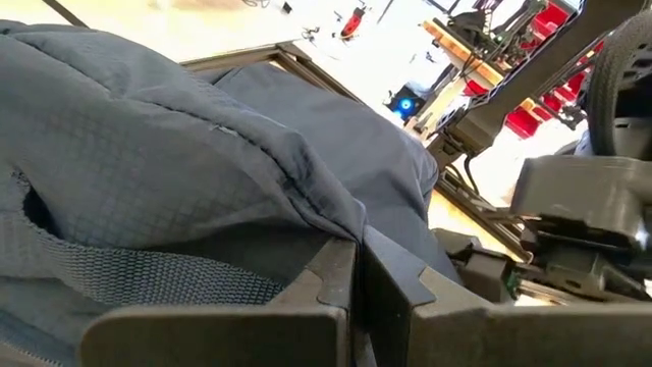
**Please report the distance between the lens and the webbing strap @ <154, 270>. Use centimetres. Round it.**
It's roughly 10 cm from the lens.

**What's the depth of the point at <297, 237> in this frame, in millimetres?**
I'd say 98 mm.

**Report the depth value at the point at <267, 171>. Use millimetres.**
The point at <267, 171> sits about 94 mm away.

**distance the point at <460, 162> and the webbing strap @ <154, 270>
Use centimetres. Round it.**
Approximately 63 cm.

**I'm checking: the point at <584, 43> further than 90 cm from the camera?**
no

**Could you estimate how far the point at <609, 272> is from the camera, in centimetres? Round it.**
It's 16 cm away.

